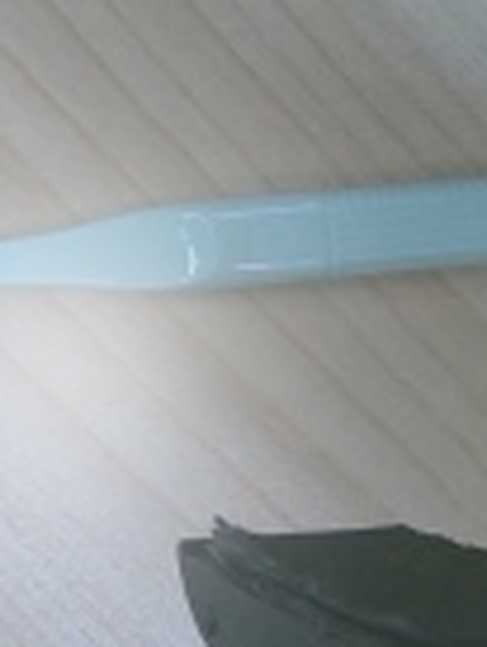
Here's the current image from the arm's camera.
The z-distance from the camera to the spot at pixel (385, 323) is 15.7 centimeters.
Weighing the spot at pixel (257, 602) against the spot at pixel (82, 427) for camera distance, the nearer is the spot at pixel (257, 602).
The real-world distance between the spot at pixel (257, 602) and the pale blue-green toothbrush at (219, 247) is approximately 7.2 centimeters.
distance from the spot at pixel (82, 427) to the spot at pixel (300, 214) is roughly 4.4 centimeters
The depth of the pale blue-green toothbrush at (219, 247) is 14.8 centimeters.
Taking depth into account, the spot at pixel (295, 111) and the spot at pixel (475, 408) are 5.3 centimeters apart.
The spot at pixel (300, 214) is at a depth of 15.0 centimeters.
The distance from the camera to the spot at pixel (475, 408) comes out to 16.0 centimeters.
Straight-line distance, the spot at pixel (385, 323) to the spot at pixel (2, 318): 5.7 centimeters.
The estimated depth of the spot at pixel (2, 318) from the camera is 14.8 centimeters.
